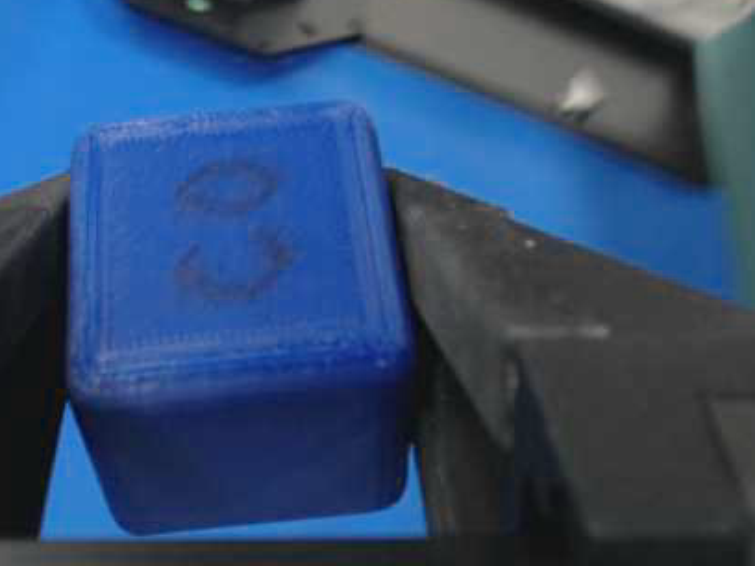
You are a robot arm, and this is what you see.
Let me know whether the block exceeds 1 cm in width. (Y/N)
Y
